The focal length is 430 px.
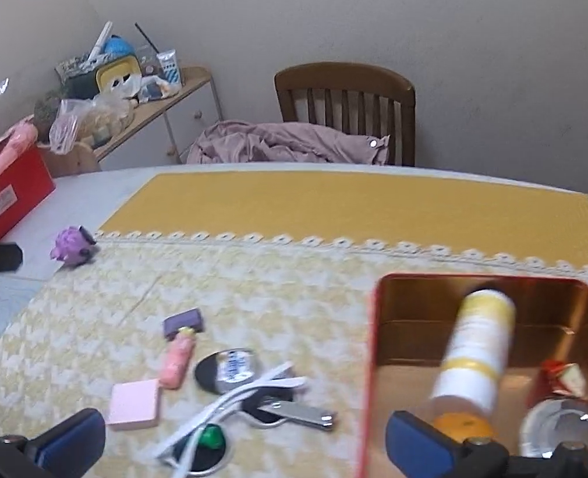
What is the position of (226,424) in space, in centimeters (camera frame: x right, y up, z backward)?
(-5.0, -13.9, -30.1)

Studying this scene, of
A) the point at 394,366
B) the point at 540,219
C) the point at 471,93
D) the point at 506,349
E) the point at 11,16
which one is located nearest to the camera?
the point at 506,349

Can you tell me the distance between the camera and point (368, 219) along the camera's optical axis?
1.652ft

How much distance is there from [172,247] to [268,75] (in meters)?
0.89

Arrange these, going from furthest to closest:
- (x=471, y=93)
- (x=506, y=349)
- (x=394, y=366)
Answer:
(x=471, y=93)
(x=394, y=366)
(x=506, y=349)

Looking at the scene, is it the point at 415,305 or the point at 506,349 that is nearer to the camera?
the point at 506,349

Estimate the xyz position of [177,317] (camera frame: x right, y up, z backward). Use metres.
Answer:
(-0.108, -0.072, -0.388)

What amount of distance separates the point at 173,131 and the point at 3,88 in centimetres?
46.0

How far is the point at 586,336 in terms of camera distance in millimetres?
285

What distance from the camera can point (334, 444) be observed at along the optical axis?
27.7 centimetres

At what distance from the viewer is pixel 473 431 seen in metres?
0.21

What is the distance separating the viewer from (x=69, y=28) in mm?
1073

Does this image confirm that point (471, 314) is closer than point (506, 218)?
Yes

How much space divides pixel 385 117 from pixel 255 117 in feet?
1.39

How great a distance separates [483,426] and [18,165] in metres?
0.81

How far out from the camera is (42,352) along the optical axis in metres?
0.39

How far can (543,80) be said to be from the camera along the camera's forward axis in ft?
3.32

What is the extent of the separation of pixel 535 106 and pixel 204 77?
969 millimetres

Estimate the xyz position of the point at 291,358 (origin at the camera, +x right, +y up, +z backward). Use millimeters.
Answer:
(-2, -98, -349)

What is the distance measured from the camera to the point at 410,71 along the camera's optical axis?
1.13m

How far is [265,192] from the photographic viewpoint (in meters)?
0.59

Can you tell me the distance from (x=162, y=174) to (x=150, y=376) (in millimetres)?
440

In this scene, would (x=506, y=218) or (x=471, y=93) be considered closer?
(x=506, y=218)
